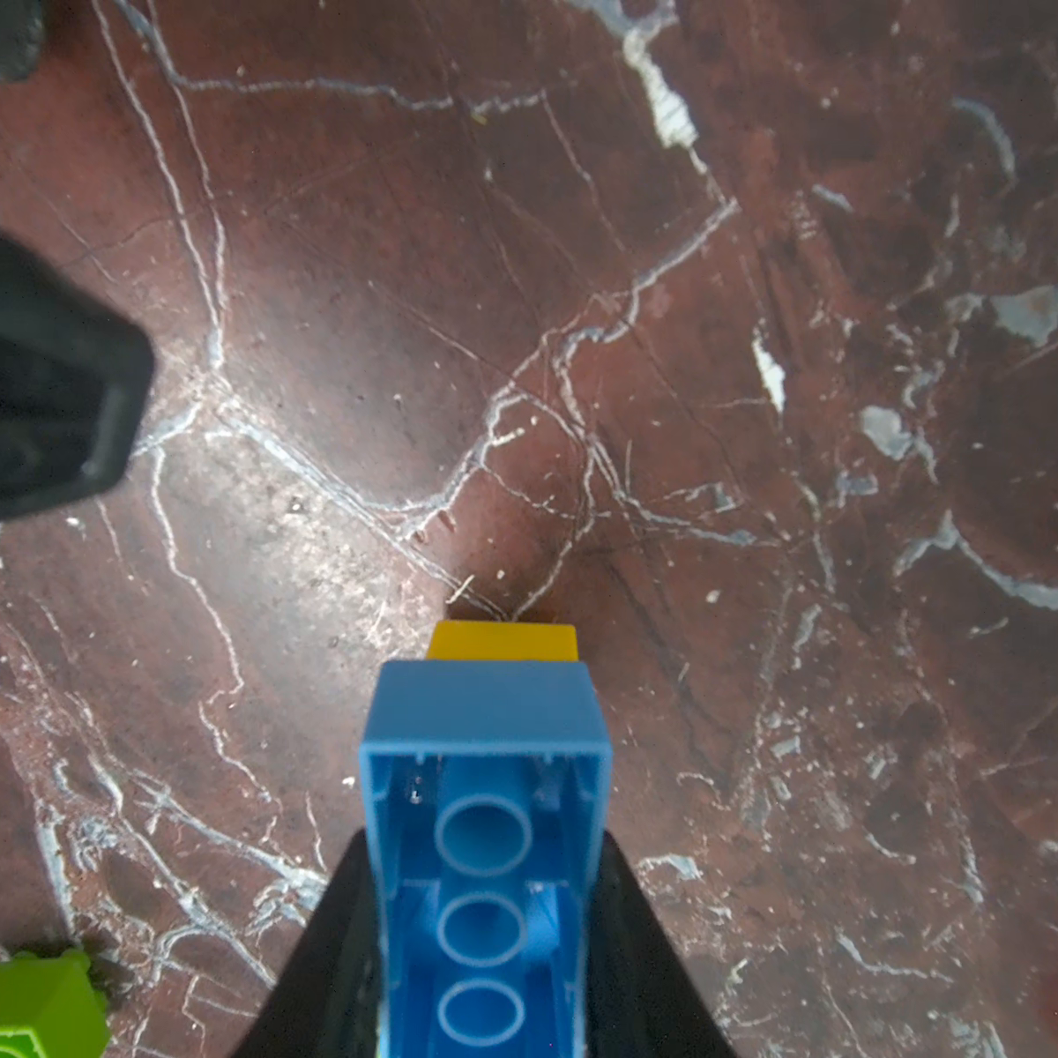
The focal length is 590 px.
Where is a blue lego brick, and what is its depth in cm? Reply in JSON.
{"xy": [484, 755], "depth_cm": 8.1}
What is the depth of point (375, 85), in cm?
11.1
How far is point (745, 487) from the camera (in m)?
0.130
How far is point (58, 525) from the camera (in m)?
0.140
